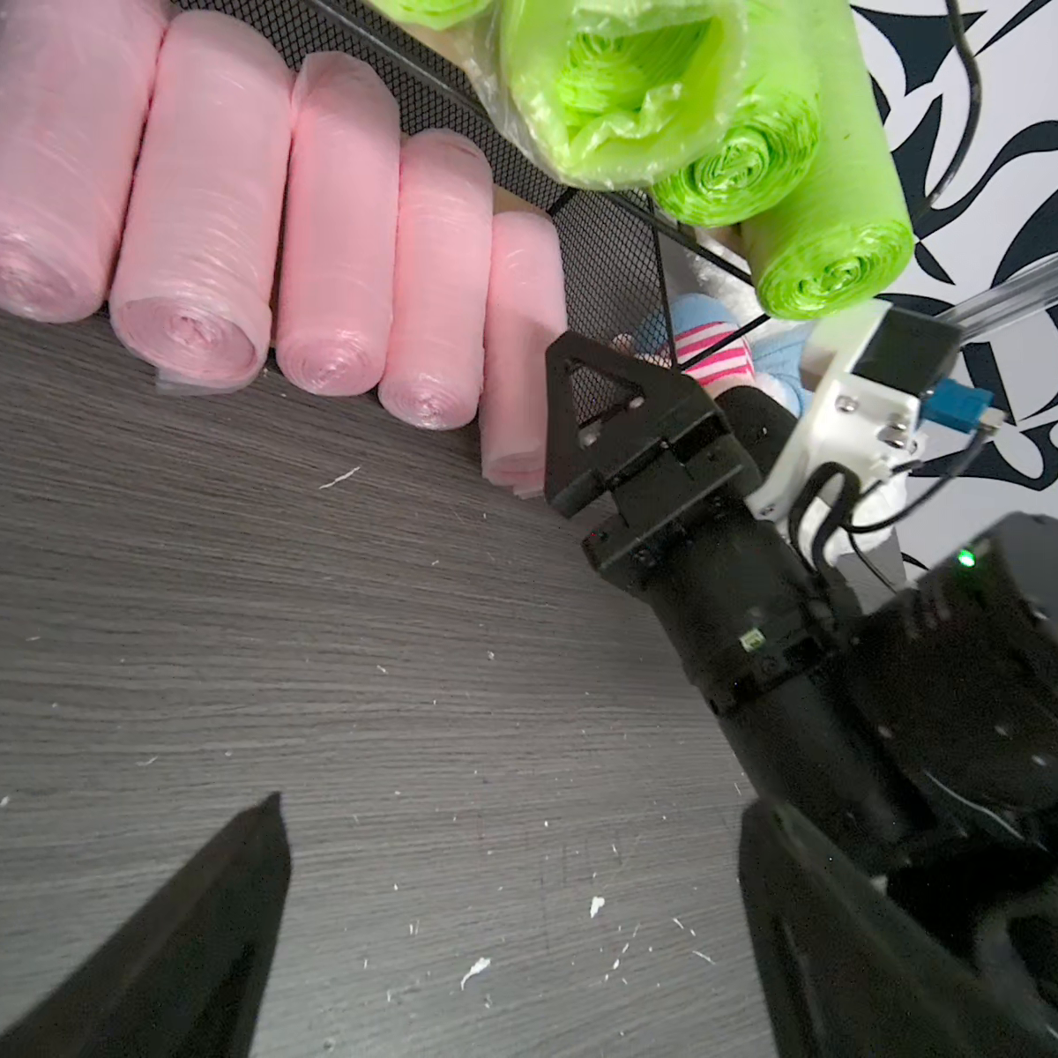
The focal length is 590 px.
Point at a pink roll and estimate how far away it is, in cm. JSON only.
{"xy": [197, 266], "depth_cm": 20.3}
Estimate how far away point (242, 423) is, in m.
0.260
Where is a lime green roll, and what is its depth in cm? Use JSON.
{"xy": [625, 75], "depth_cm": 16.7}
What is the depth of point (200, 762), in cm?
21.6
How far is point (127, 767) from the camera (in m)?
0.202
